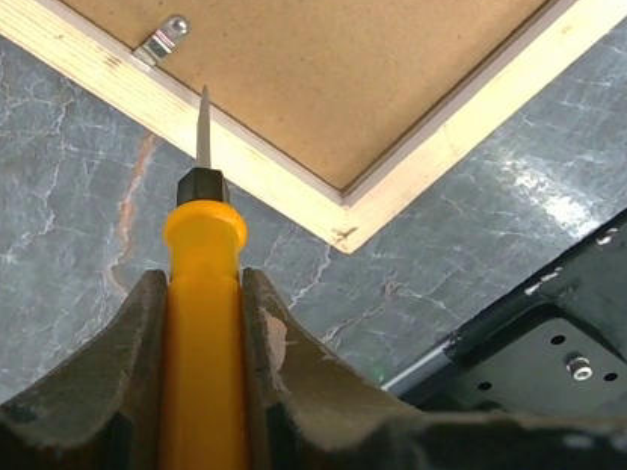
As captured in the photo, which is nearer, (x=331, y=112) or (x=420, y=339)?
(x=331, y=112)

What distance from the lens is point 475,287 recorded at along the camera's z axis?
297mm

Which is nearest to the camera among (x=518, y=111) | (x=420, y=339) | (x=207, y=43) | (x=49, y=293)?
(x=207, y=43)

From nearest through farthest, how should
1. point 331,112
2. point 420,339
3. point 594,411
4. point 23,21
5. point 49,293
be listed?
point 23,21 → point 331,112 → point 49,293 → point 420,339 → point 594,411

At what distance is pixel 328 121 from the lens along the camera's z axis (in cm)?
22.4

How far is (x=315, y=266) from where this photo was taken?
0.28 meters

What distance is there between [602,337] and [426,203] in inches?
4.50

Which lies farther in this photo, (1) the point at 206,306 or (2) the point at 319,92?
(2) the point at 319,92

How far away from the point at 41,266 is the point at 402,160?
0.15 meters

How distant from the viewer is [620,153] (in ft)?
0.85

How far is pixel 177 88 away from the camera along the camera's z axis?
0.672 ft

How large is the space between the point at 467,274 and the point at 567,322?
52mm

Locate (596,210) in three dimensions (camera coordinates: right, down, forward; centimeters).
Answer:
(10.9, -1.0, 27.6)

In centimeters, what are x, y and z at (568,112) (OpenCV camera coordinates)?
(8.9, -4.4, 24.5)

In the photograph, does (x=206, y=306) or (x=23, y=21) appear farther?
(x=23, y=21)

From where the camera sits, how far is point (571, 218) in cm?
27.7

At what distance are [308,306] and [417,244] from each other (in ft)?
0.18

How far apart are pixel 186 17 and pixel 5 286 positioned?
0.490 feet

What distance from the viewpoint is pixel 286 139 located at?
0.23 metres

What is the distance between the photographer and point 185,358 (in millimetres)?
107

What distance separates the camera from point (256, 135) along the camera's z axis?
0.736 ft

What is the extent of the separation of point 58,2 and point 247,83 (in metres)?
0.06

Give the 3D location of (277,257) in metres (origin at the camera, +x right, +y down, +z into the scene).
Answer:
(-0.016, 0.009, 0.274)
